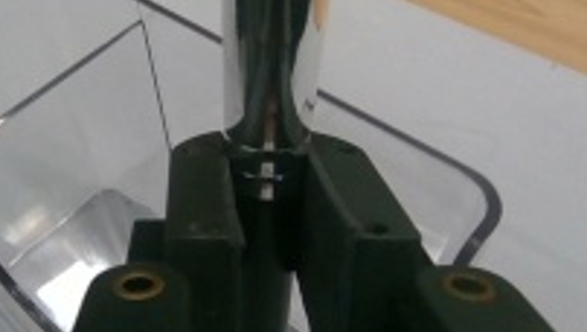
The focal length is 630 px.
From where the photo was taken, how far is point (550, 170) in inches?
9.23

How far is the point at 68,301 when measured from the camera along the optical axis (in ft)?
0.638

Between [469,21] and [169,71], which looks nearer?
[169,71]

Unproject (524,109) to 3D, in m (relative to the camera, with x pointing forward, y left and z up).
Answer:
(0.252, -0.086, 0.021)

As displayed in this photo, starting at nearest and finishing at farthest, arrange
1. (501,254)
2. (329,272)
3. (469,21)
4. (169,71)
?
(329,272)
(169,71)
(501,254)
(469,21)

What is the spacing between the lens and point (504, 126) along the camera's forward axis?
0.247 m

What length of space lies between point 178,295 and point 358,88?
0.200 meters

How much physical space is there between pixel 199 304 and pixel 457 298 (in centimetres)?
3.0

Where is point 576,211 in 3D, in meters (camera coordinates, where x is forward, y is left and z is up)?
(0.223, -0.092, -0.015)

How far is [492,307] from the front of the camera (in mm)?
72

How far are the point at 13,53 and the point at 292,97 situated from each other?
104 millimetres

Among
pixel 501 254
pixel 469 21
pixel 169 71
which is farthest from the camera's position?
pixel 469 21

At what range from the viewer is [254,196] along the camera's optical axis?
0.097 meters

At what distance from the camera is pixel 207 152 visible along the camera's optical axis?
0.100m

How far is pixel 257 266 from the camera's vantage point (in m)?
0.100

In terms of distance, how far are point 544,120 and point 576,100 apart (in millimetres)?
17

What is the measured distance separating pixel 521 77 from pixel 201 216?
0.213 m

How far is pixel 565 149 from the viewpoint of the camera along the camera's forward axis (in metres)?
0.240

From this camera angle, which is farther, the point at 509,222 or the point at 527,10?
the point at 527,10

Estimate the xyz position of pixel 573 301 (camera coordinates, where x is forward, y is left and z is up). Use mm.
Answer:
(203, -83, -40)

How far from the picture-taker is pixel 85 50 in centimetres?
16.5

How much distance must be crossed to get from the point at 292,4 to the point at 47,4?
0.099m

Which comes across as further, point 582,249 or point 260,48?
point 582,249
